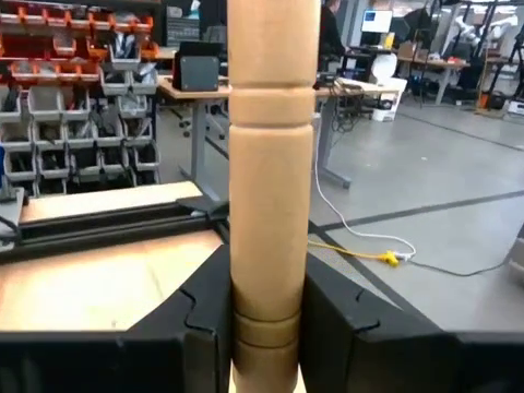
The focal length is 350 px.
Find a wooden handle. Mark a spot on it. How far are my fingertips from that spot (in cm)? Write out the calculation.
Where the fingertips would meet: pixel (256, 258), depth ≈ 10.9 cm
Wooden handle: pixel (272, 25), depth ≈ 6.4 cm
Forward = object depth - fingertip depth = 6.4 - 10.9 = -4.5 cm
Right of the fingertips ≈ -0.1 cm
Down from the fingertips ≈ -5.0 cm
Total distance = √(forward² + right² + down²) = √((-4.5)² + (-0.1)² + (-5.0)²) = 6.7 cm
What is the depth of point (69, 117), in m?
1.914
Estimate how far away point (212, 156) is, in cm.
332.9
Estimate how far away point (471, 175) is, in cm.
330.3
